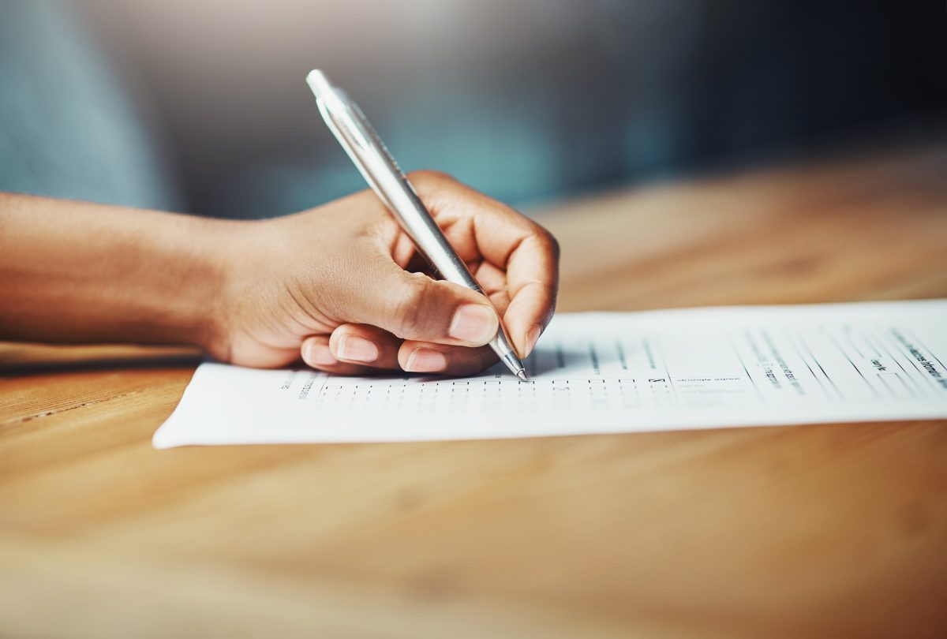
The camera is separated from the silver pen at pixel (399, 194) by 43.5 cm.
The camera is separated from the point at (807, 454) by 35.7 cm.
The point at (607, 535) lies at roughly 32.5 cm from the camera.
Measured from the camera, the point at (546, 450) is 36.6 cm away.
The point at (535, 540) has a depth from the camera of 32.4 cm.
